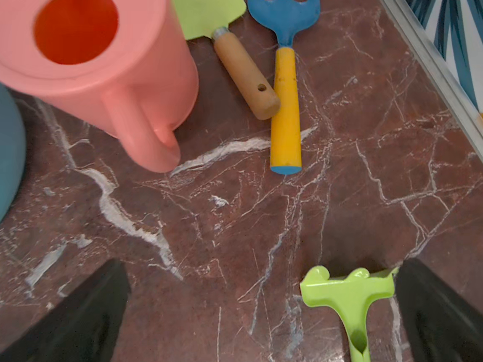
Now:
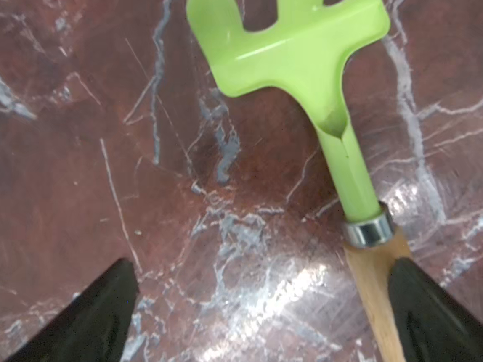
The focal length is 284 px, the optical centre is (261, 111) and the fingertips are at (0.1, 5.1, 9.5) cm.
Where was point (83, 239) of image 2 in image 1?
out of view
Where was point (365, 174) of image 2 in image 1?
out of view
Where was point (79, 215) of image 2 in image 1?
[189, 357]
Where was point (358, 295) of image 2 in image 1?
out of view
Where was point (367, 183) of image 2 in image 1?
out of view
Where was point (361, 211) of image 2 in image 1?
out of view
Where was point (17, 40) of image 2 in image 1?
[187, 227]
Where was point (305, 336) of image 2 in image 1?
out of view
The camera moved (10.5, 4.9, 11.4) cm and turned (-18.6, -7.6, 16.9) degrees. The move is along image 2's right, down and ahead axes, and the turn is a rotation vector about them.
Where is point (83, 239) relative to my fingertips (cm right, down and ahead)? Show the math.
In image 1: out of view, so can't triangulate
Depth ≈ 13.5 cm
Right of the camera ≈ -8.5 cm
Down from the camera ≈ 5.7 cm
From the fingertips = (right, down, depth) - fingertips = (-8.5, 5.7, 13.5) - (0.1, 5.1, 9.5) = (-8.6, 0.6, 4.0) cm
If I closed now, would that point be between the fingertips? no
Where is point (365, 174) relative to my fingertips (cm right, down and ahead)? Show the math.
In image 1: out of view, so can't triangulate
Depth ≈ 10.7 cm
Right of the camera ≈ 4.0 cm
Down from the camera ≈ 2.2 cm
From the fingertips = (right, down, depth) - fingertips = (4.0, 2.2, 10.7) - (0.1, 5.1, 9.5) = (3.9, -2.9, 1.2) cm
If I closed now, would that point be between the fingertips? no
